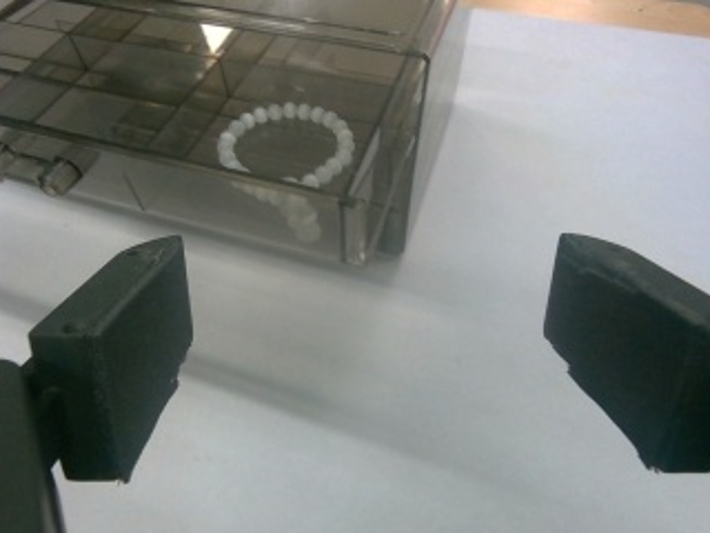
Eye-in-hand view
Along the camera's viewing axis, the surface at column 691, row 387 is 7.0 centimetres out.
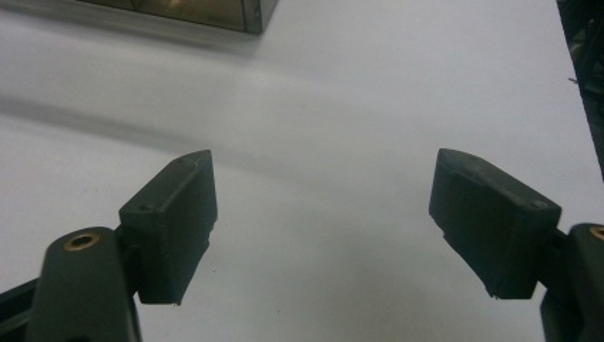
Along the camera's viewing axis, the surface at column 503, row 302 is 12.7 centimetres out.
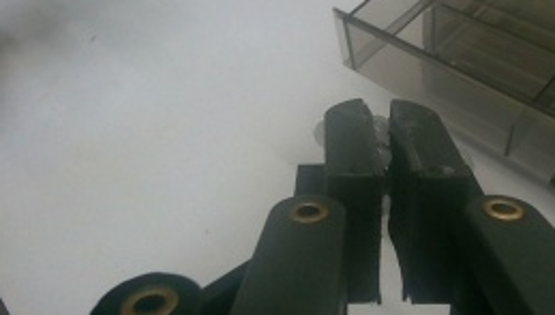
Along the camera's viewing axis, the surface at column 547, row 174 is 14.0 centimetres out.
